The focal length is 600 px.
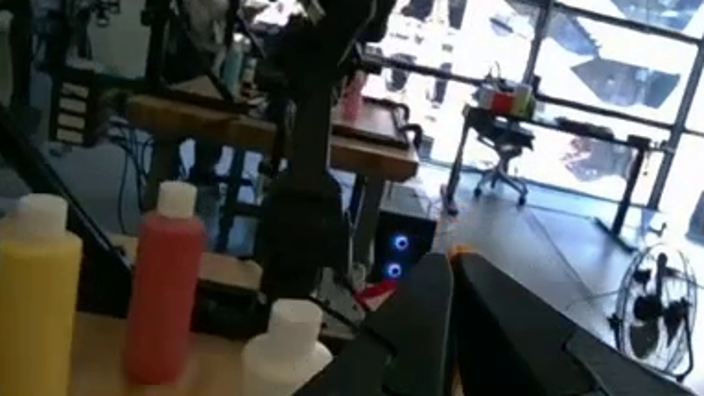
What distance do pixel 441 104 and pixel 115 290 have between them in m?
4.108

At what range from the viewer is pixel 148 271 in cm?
47.8

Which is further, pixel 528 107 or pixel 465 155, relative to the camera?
pixel 465 155

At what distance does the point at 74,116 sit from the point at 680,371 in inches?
97.86

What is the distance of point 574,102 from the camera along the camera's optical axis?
4436 millimetres

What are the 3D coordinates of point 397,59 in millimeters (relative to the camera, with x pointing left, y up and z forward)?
(-352, 1062, 4552)

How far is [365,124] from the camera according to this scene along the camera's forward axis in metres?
1.902

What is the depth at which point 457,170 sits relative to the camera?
435.7 cm

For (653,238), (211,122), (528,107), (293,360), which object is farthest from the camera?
(653,238)

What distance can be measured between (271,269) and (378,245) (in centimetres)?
175.9

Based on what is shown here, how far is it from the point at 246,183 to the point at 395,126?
118.4cm

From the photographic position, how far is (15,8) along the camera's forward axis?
4.628 feet

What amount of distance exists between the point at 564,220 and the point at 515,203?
412 millimetres

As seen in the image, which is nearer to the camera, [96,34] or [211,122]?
[211,122]

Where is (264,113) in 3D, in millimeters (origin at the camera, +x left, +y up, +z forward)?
(234, 230, 1641)

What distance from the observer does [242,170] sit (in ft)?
9.569

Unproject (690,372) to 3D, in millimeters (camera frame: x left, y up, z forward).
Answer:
(-1482, -770, 2504)

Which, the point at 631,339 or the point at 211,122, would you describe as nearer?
the point at 211,122

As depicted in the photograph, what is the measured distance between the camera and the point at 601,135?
163.90 inches

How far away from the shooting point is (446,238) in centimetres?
353.1

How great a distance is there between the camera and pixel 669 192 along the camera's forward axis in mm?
4454

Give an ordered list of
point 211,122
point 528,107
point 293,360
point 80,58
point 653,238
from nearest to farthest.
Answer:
point 293,360 < point 211,122 < point 80,58 < point 528,107 < point 653,238

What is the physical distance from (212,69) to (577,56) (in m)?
3.330
